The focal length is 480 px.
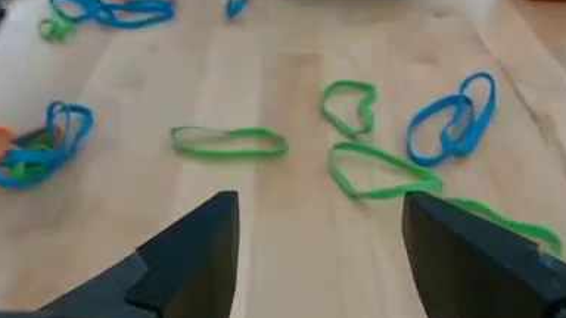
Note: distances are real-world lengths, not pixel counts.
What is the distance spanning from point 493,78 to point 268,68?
0.552 ft

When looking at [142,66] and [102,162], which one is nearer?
[102,162]

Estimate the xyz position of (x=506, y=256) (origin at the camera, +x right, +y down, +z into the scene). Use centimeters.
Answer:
(3.4, 1.5, 7.4)

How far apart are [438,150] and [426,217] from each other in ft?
0.73

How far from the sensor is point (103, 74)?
15.22 inches

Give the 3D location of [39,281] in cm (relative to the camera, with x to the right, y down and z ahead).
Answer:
(-12.4, 6.3, 24.4)

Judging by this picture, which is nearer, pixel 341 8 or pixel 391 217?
pixel 391 217

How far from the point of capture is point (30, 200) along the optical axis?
0.29 meters

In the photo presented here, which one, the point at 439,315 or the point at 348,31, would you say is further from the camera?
the point at 348,31

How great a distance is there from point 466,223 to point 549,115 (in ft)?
0.93

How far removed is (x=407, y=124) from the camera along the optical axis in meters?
0.33

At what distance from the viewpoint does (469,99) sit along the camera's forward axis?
1.093 ft

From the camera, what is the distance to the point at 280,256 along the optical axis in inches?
9.88

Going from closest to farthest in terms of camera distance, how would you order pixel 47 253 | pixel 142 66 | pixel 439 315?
pixel 439 315 < pixel 47 253 < pixel 142 66

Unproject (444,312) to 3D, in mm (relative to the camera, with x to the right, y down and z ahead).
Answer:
(30, 28, 89)

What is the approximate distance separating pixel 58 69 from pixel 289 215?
0.25m

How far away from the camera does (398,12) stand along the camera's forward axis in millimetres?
444

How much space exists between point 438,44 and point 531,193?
6.78 inches

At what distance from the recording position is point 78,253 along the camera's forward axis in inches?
10.11

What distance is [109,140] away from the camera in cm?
32.6

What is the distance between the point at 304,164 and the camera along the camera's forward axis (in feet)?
0.99

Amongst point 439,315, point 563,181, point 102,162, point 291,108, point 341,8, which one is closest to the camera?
point 439,315

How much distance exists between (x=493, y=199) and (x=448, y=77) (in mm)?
126
